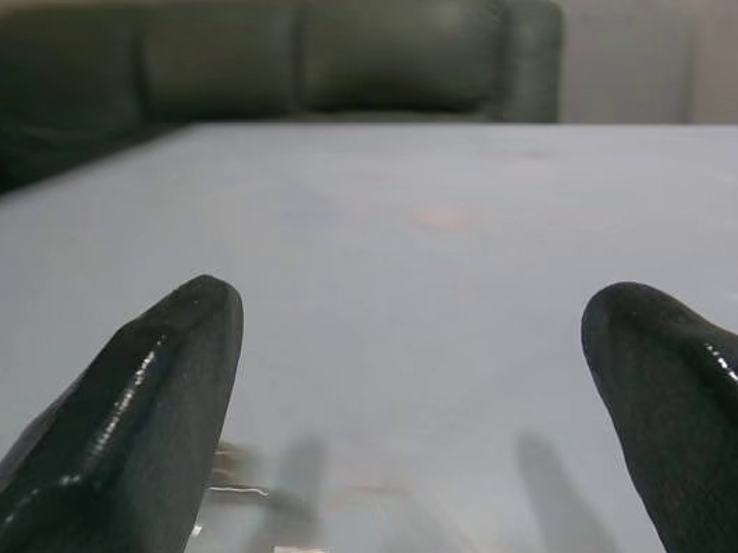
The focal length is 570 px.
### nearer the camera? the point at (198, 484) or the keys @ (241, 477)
the point at (198, 484)

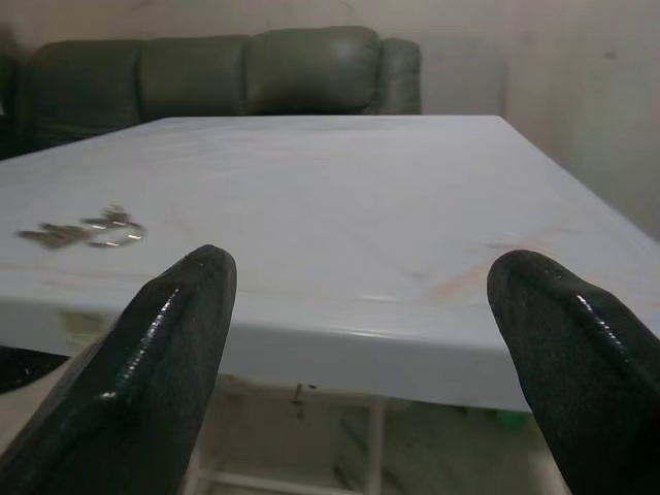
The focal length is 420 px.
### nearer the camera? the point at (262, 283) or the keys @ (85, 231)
the point at (262, 283)

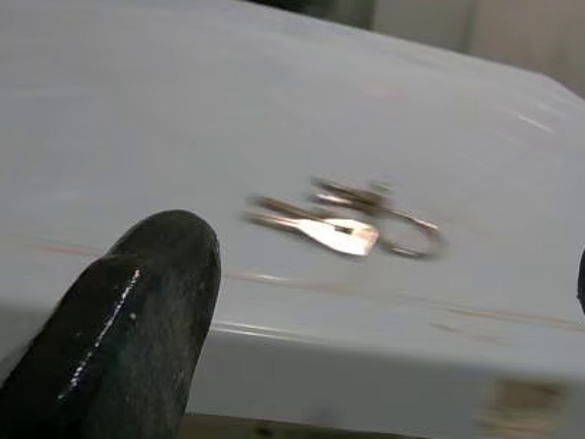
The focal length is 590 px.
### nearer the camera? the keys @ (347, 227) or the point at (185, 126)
the keys @ (347, 227)

